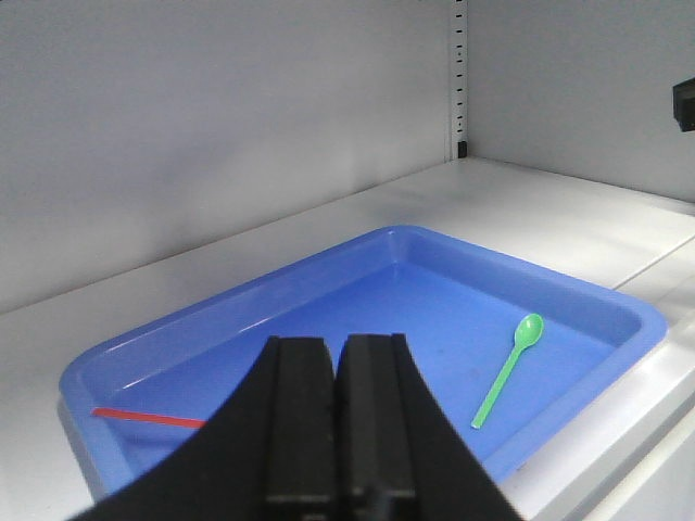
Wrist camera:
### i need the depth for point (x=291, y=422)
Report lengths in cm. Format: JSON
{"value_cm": 8.4}

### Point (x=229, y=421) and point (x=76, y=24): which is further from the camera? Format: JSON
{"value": "point (x=76, y=24)"}

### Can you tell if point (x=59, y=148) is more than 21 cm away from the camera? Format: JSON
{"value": true}

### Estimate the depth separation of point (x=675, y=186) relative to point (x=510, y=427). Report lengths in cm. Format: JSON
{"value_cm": 28.1}

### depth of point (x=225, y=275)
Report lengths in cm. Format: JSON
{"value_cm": 53.0}

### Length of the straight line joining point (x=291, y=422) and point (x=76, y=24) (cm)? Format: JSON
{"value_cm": 50.1}

